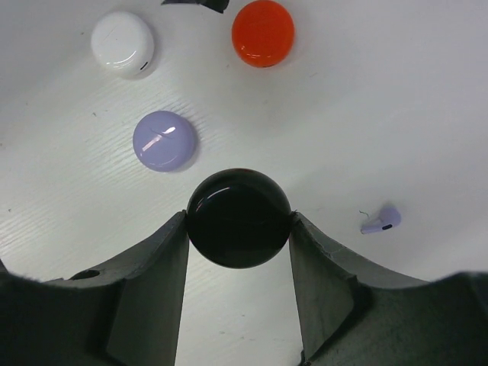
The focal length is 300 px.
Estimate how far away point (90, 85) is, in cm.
25.3
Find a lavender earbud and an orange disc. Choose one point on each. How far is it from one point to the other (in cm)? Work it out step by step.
Lavender earbud: pixel (389, 219), depth: about 23.6 cm
Orange disc: pixel (263, 28), depth: about 22.3 cm
Difference in the image plane: about 17.7 cm
Depth difference = 23.6 - 22.3 = 1.3 cm
Total distance = sqrt(difference in the image plane^2 + depth difference^2) = sqrt(17.7^2 + 1.3^2) = 17.7 cm
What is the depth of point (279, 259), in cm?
25.4
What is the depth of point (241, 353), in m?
0.26
